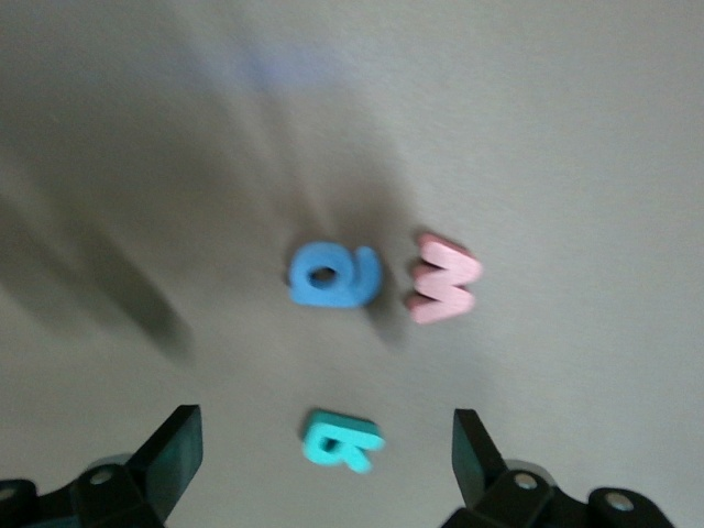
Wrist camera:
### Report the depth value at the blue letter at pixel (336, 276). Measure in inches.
About 6.4 in.

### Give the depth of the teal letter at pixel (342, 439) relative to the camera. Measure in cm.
About 19.5 cm.

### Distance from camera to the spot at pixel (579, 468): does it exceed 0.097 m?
Yes.

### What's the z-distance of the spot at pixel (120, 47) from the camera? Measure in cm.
About 12.7 cm.

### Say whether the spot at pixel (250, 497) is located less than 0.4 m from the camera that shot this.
Yes.

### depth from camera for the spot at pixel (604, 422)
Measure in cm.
About 21.8 cm.

